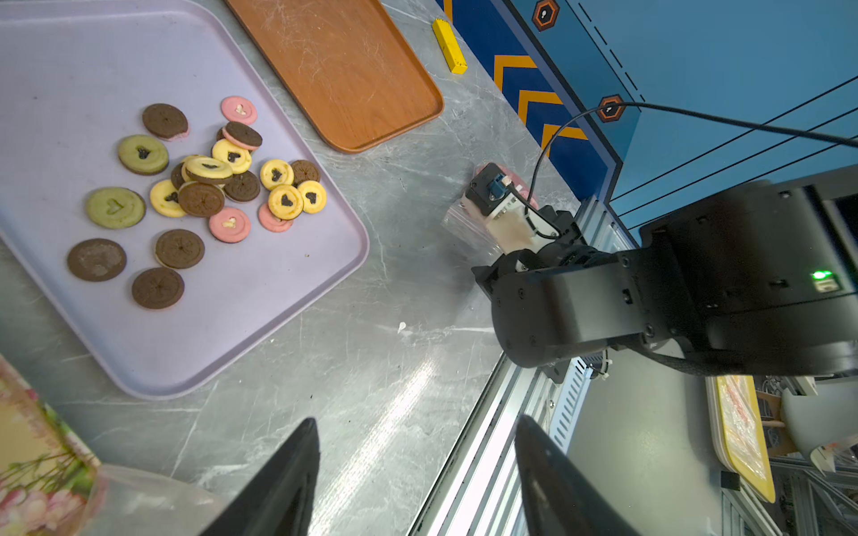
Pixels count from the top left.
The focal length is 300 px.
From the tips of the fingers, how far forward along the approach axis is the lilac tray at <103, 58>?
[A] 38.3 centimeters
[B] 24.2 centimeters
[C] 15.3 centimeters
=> [B] 24.2 centimeters
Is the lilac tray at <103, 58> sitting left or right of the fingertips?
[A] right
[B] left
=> [B] left
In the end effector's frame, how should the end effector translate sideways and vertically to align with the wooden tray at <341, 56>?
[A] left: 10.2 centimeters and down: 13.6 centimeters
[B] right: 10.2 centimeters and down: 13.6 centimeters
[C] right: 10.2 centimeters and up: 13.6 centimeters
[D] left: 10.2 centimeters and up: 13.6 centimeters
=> [D] left: 10.2 centimeters and up: 13.6 centimeters
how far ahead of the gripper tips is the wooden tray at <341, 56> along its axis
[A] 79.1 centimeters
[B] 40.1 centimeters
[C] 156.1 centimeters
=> [B] 40.1 centimeters
